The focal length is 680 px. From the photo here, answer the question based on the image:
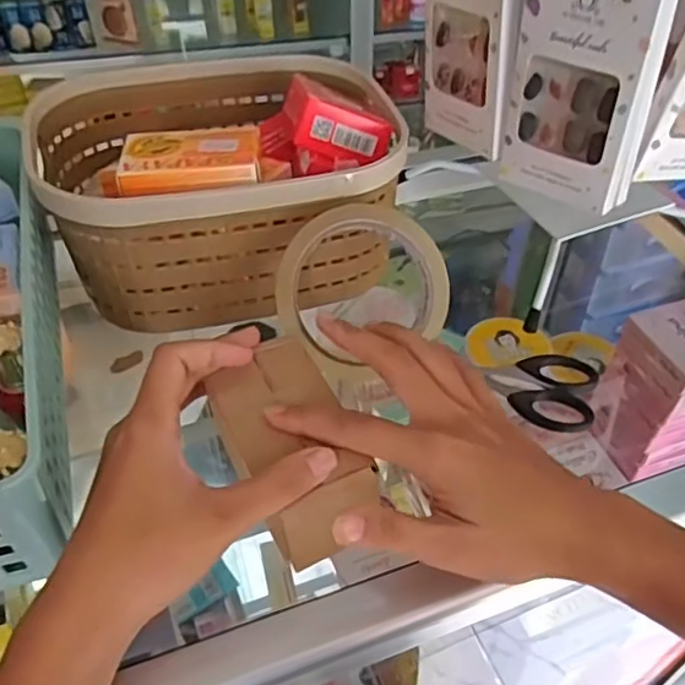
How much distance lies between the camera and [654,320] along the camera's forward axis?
52.6 cm

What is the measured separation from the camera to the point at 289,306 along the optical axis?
1.272ft

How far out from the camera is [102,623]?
0.847ft

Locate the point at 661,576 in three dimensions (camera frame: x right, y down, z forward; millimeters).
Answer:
(136, 100, 273)

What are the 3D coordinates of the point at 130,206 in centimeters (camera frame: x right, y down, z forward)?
(-11.2, -7.0, 38.5)

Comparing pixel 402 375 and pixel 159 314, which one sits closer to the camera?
pixel 402 375

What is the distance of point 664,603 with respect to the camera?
10.79 inches

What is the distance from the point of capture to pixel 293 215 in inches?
15.91

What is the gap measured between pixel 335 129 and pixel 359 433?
216 mm

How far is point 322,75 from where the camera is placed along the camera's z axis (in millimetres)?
491

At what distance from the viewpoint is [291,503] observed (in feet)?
0.948

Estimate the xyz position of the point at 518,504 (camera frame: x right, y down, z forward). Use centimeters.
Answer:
(7.6, 7.0, 28.3)

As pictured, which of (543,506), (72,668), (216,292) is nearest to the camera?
(72,668)

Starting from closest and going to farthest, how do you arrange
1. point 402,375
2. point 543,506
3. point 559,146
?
1. point 543,506
2. point 402,375
3. point 559,146

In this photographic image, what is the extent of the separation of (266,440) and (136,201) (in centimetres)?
15.6

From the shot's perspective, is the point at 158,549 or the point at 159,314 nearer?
the point at 158,549

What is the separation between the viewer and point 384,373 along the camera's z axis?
32.2 centimetres

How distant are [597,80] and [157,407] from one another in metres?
0.271

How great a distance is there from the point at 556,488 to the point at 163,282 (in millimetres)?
253

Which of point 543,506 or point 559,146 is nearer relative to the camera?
point 543,506

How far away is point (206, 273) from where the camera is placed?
0.417m

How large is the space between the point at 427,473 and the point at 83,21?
5.352ft

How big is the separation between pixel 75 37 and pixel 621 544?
168.5 centimetres
